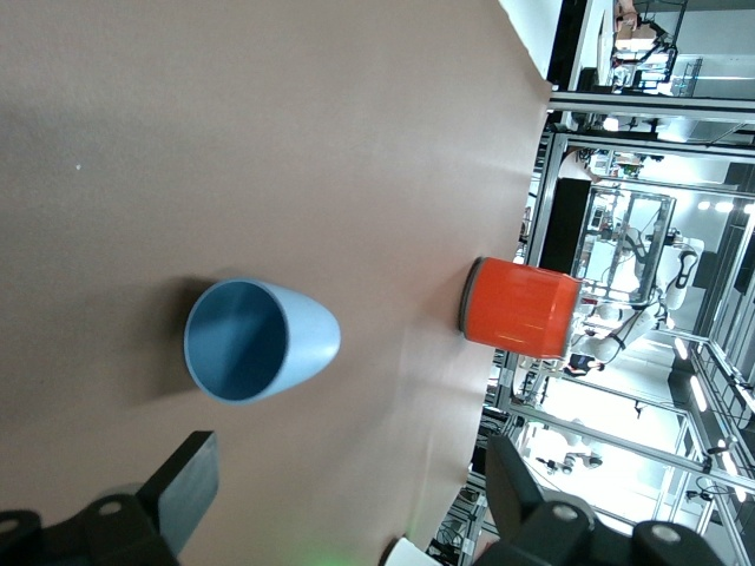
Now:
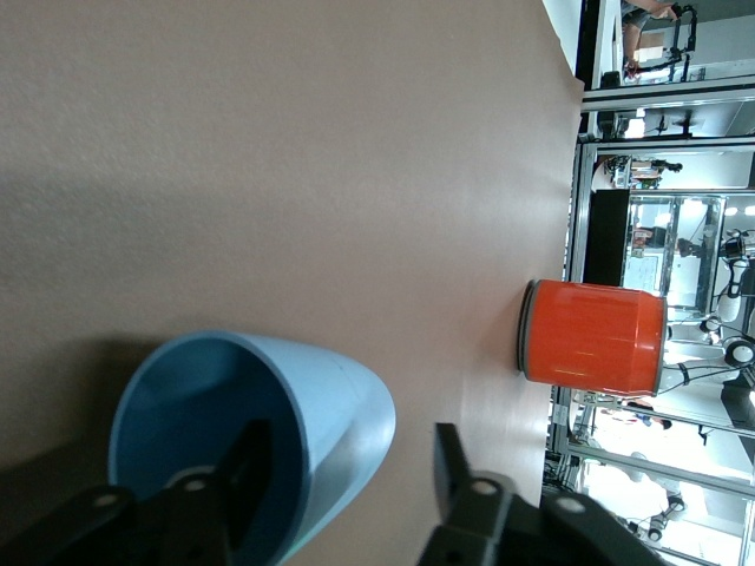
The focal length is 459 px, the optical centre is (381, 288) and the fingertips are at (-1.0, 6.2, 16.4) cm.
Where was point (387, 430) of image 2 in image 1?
[329, 349]
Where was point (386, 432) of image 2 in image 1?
[328, 350]
